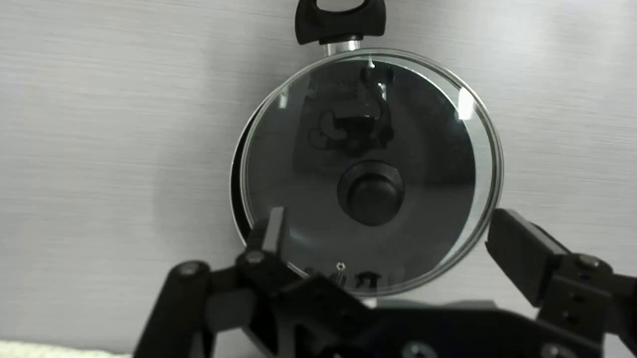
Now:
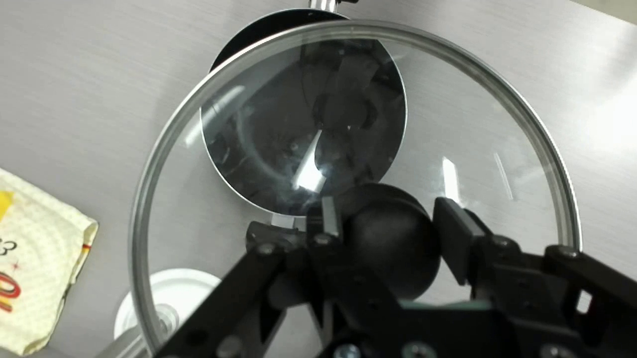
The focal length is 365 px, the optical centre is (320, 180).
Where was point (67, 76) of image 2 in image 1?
[18, 205]
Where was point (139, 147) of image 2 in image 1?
[145, 257]
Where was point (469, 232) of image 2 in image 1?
on the gripper
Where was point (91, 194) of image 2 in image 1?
[105, 325]
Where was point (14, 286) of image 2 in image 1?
out of view
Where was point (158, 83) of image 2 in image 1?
[140, 180]
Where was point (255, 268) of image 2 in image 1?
on the gripper
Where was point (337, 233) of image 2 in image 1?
on the gripper
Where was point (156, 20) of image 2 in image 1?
[109, 105]
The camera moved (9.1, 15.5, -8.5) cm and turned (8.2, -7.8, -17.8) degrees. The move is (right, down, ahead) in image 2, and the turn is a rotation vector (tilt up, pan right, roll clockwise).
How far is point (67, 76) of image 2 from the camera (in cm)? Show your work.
Match in image 1: (18, 205)
Lens distortion: small
Corrected for the turn = (18, 205) rotated by (-8.2, 7.8, 17.8) degrees = (91, 174)
Disparity in y = 174 - 76 = 98 px
Pixels from centre = 174 - 180 = -6 px
Depth = (focal length · move down - pixels from centre · move ahead) / disparity = (365 · 15.5 - (-6) · (-8.5)) / 98 = (5657.5 - 51) / 98 = 5606.5 / 98 = 57.2 cm
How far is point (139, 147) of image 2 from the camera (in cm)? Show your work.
Match in image 1: (145, 257)
Lens distortion: small
Corrected for the turn = (145, 257) rotated by (-8.2, 7.8, 17.8) degrees = (176, 257)
Disparity in y = 257 - 147 = 110 px
Pixels from centre = 257 - 180 = 77 px
Depth = (focal length · move down - pixels from centre · move ahead) / disparity = (365 · 15.5 - 77 · (-8.5)) / 110 = (5657.5 - (-654.5)) / 110 = 6312 / 110 = 57.4 cm
